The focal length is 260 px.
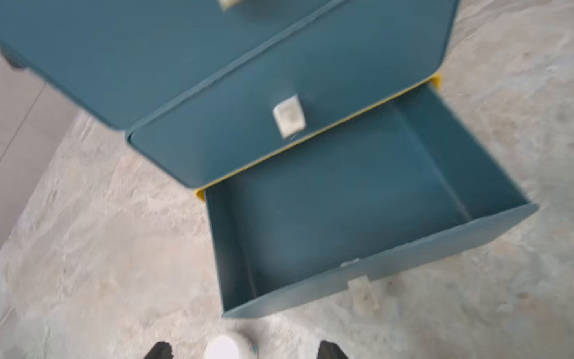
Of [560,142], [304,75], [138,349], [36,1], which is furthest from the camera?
[138,349]

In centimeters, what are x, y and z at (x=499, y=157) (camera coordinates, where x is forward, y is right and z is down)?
(23.1, 15.8, -1.4)

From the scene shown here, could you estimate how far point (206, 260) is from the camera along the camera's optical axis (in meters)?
0.267

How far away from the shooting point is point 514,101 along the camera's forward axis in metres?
0.246

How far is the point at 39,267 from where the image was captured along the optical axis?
1.137 feet

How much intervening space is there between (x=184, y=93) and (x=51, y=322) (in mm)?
375

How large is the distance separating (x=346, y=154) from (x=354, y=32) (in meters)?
0.130

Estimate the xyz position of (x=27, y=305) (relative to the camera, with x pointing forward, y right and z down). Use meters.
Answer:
(0.323, -0.382, 0.173)

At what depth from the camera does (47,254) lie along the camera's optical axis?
35.2 centimetres

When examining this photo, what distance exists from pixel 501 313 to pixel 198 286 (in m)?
0.240

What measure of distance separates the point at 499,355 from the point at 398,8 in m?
0.200

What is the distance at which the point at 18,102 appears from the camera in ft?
1.488

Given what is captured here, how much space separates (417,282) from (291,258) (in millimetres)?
97

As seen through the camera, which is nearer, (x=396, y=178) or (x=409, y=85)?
(x=409, y=85)

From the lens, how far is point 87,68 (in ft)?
0.378

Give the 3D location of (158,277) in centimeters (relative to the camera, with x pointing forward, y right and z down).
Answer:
(27.7, -14.8, 10.4)

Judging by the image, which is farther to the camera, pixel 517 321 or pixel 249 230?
pixel 249 230

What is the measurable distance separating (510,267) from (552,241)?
0.096ft

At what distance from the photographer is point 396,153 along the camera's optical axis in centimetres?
25.2

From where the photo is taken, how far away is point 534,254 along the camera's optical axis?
19.9 centimetres

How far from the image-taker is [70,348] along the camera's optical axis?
0.272 metres

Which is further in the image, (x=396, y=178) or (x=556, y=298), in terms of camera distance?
(x=396, y=178)

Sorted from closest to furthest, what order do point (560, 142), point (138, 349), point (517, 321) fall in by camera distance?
point (517, 321) < point (560, 142) < point (138, 349)
